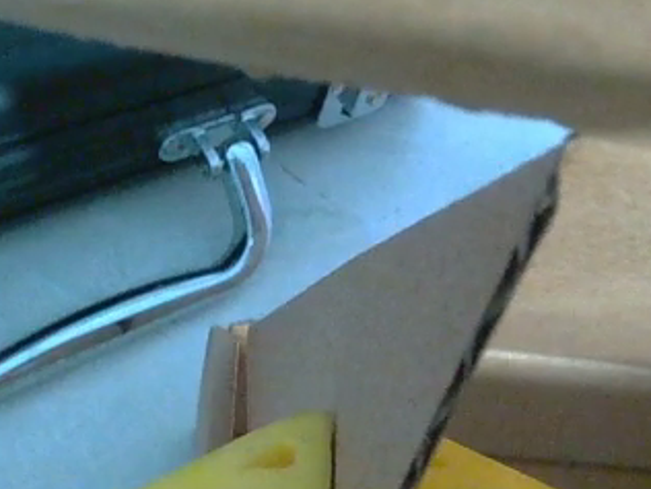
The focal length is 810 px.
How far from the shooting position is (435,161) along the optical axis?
27.3 centimetres

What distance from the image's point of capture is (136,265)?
0.220m

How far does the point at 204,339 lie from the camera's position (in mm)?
217

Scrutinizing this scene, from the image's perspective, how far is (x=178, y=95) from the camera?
0.199 meters

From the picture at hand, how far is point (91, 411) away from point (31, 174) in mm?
58

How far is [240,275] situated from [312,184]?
1.86 inches

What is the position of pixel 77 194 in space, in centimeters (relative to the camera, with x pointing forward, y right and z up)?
(20.9, -6.4, 1.3)

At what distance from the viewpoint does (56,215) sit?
22.2 cm

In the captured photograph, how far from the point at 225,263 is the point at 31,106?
6.9 centimetres

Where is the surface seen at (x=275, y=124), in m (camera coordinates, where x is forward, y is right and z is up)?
(0.239, -0.015, 0.036)

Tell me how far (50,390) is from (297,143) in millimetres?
109

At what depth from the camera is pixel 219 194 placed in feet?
0.789

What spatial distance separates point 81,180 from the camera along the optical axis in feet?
0.666

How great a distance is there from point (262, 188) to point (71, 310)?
58mm

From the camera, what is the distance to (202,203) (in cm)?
23.7

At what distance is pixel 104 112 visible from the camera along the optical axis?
0.614 ft

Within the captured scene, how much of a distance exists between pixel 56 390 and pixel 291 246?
0.076 metres

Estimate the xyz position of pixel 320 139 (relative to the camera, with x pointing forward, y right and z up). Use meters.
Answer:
(0.265, -0.002, 0.035)
